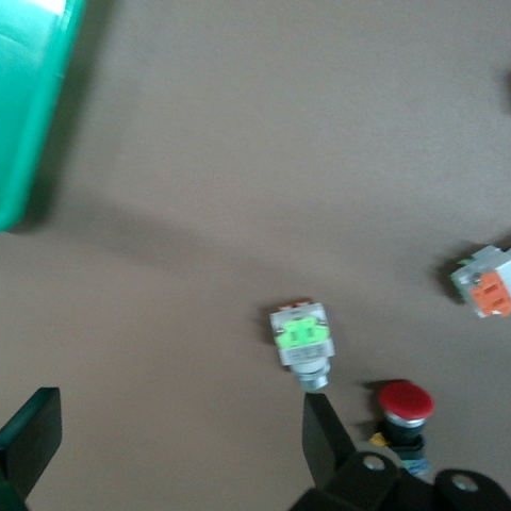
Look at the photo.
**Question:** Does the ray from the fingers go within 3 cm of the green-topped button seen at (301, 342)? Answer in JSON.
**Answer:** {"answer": false}

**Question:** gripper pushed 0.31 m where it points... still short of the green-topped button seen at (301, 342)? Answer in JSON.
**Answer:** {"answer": false}

